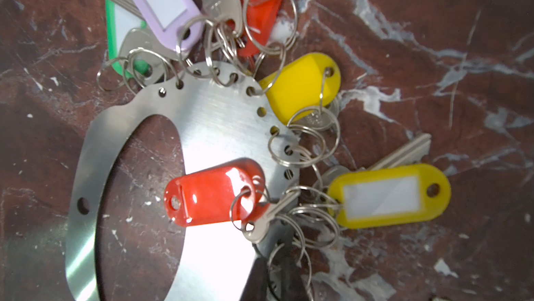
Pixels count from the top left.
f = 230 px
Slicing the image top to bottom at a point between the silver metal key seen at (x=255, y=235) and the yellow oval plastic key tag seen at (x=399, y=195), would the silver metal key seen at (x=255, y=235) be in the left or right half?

left

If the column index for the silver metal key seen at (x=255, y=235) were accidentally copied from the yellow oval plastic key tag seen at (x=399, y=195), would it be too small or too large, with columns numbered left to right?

too large

